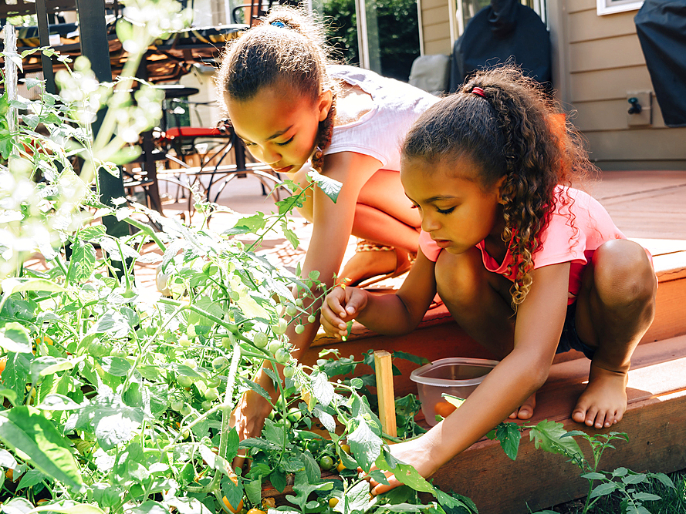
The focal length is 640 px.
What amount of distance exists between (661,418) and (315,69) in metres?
1.12

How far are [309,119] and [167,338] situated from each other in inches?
28.5

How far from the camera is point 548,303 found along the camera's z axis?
1.20m

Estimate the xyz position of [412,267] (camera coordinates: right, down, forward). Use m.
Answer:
(0.17, 0.03, 1.54)

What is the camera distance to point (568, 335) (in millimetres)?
1485

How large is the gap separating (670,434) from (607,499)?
246 millimetres

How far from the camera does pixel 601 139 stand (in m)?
4.92

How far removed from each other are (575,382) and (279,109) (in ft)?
3.11

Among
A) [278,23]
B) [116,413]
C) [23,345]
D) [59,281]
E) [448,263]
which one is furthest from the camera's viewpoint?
[278,23]

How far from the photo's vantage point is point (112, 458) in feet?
2.43

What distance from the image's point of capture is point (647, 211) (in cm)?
278

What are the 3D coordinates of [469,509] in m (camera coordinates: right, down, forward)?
(0.20, 0.39, 0.99)

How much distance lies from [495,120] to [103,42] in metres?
0.88

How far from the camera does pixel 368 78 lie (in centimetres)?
195

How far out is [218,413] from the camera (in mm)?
1041

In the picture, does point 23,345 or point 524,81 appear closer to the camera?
point 23,345

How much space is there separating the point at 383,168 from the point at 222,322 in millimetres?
1078

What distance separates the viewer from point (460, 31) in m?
5.81

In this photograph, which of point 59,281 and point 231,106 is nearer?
point 59,281

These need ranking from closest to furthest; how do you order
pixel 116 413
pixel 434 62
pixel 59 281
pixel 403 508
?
1. pixel 116 413
2. pixel 403 508
3. pixel 59 281
4. pixel 434 62

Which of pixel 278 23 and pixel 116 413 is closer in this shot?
pixel 116 413

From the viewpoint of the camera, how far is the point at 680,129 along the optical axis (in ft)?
14.2

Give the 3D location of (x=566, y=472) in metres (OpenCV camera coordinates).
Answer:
(0.46, 0.44, 1.32)
